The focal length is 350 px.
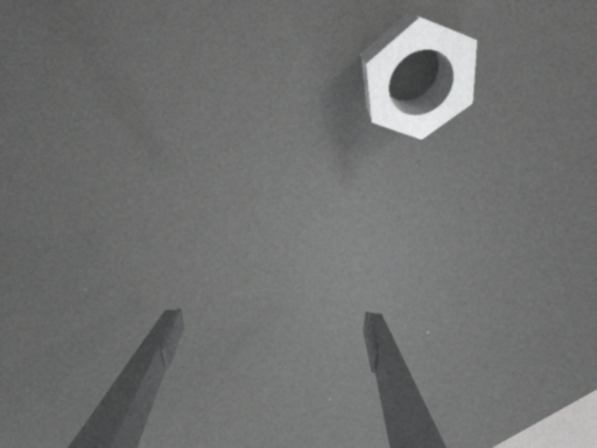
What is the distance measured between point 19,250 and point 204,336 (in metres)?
0.130

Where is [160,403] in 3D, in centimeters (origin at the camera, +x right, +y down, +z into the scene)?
(-12.5, 16.2, 32.0)

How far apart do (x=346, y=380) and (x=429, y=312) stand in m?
0.098

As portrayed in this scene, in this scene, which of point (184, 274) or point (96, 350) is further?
point (96, 350)

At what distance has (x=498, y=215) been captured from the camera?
190mm

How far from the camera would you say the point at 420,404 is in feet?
0.380

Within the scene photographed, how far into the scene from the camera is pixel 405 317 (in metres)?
0.241

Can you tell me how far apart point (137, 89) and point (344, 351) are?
0.713 ft

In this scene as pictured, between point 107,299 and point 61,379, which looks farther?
point 61,379

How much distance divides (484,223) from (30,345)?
1.102 ft

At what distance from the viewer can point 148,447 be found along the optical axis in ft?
1.229

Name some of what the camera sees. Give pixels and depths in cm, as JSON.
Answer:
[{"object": "nut", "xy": [441, 92], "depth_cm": 14.2}]

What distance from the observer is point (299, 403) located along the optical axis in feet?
1.019

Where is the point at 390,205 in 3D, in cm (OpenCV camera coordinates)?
(4.9, -1.0, 18.9)

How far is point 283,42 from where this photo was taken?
0.146 meters

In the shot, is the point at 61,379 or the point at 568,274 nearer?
the point at 568,274

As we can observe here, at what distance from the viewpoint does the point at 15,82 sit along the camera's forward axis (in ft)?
0.522

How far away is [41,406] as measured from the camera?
1.090ft
